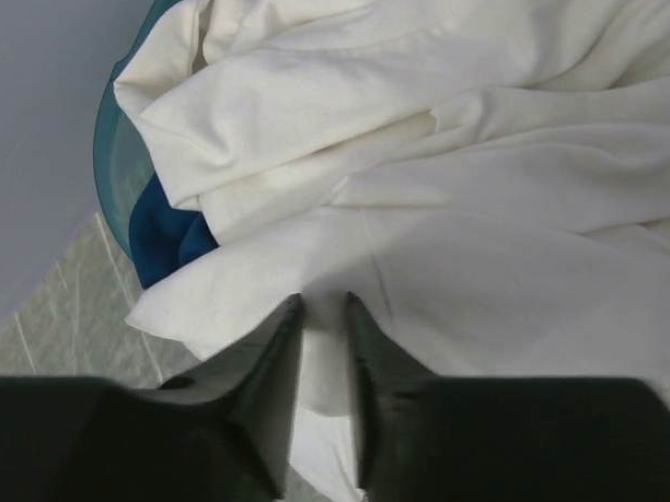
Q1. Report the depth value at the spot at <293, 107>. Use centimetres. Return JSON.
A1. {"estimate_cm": 18.7}

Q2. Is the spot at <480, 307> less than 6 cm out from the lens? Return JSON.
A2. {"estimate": false}

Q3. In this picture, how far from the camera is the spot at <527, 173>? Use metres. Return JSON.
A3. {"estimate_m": 0.146}

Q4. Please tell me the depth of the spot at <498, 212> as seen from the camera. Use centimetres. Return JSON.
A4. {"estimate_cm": 14.6}

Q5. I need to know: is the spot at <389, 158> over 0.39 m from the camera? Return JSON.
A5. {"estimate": false}

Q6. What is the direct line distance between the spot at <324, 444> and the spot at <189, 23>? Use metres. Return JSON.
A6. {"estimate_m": 0.225}

